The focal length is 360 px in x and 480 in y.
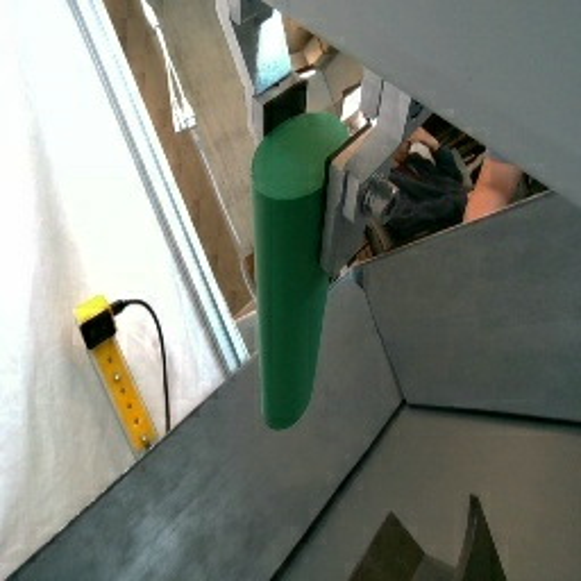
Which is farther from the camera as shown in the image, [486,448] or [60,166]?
[60,166]

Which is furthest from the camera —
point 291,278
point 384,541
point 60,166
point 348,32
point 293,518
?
point 60,166

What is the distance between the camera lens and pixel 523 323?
1.368ft

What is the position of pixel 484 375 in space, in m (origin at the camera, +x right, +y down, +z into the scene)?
(0.252, 0.078, 0.443)

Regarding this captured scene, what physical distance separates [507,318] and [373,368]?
0.208m

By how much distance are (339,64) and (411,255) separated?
3.667 meters

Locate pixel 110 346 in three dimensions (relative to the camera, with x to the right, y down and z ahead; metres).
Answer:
(-0.257, 0.059, 0.523)

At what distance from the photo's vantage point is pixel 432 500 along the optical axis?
381 mm

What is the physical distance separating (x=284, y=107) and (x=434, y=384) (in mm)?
456

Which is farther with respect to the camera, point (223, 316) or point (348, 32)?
point (223, 316)

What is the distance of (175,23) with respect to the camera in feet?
10.122

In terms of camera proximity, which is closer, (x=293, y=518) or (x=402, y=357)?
(x=293, y=518)

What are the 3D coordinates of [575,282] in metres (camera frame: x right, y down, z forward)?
(0.315, -0.009, 0.381)

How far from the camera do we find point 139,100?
617 millimetres

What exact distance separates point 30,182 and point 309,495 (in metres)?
0.529

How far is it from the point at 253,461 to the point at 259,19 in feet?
1.436

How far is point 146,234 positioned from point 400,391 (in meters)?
0.460

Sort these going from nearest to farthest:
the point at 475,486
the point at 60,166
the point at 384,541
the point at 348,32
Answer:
the point at 348,32 < the point at 384,541 < the point at 475,486 < the point at 60,166

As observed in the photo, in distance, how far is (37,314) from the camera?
1.667 ft

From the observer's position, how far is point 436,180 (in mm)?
2033

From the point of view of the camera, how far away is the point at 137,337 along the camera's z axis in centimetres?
58.0

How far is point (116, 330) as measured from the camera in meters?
0.563

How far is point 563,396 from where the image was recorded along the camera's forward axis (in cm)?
36.5
